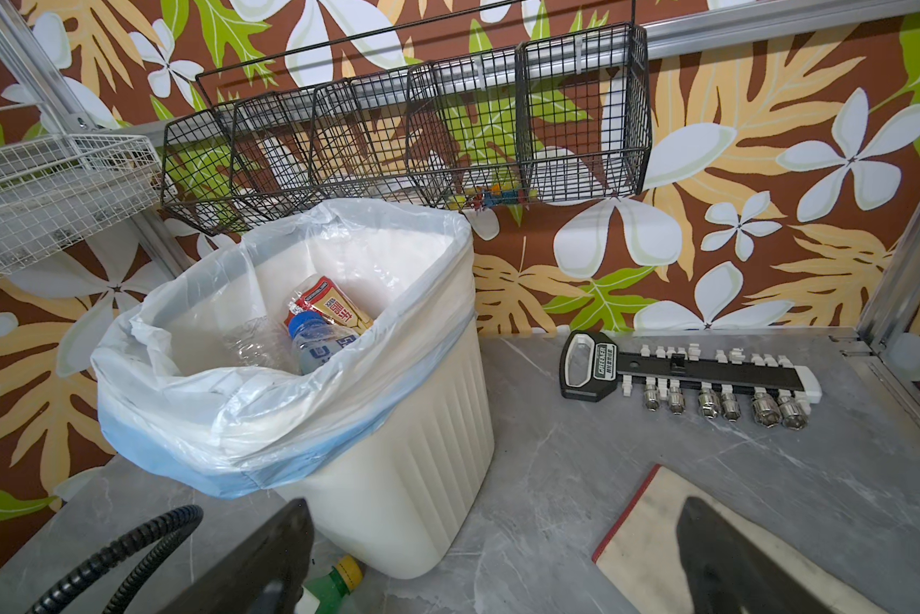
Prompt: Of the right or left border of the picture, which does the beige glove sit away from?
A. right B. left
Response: B

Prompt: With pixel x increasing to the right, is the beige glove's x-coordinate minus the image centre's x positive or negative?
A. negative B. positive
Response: B

